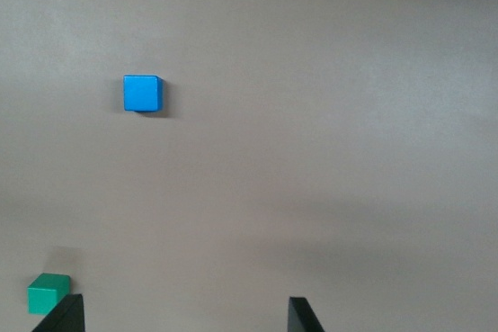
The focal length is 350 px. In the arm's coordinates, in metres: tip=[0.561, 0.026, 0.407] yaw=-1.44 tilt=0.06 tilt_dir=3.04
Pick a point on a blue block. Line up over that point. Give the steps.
Blue block: pixel (143, 89)
Where the gripper would land: (206, 172)
Error right in the image ≈ -0.088 m
Error up in the image ≈ 0.129 m
Image right, in the arm's axes = (cos(yaw), sin(yaw)) = (cos(-1.44), sin(-1.44)) = (0.130, -0.991)
Image up, in the arm's axes = (-sin(yaw), cos(yaw)) = (0.991, 0.130)
Move = error right · image right + error up · image up = -0.088 · (0.130, -0.991) + 0.129 · (0.991, 0.130) = (0.116, 0.104) m
Goal = tip + move = (0.561, 0.026) + (0.116, 0.104) = (0.677, 0.130) m
Distance to move = √(0.116² + 0.104²) = 0.156 m
Lined up before moving (within 0.02 m)? 0.156 ≥ 0.02, so no
